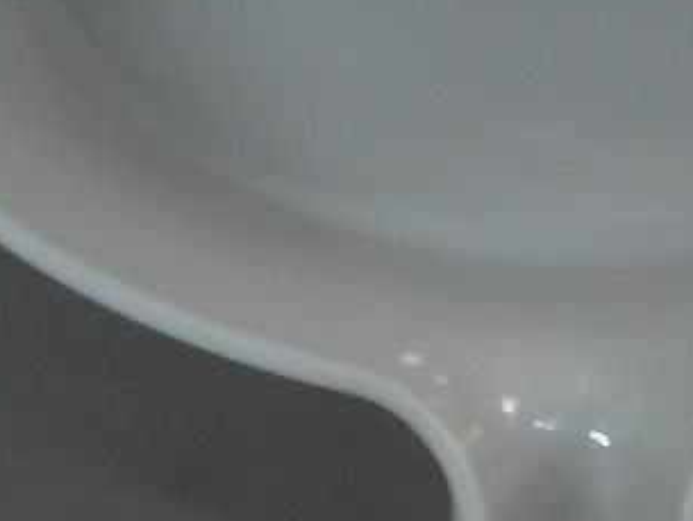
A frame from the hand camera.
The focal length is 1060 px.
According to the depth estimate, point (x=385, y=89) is 17.7 cm from the camera.
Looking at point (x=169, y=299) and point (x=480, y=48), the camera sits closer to point (x=169, y=299).
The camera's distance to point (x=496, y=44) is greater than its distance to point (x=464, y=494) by 4.5 cm.
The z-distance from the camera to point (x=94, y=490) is 19.3 cm.
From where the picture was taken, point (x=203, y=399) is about 19.0 cm away.
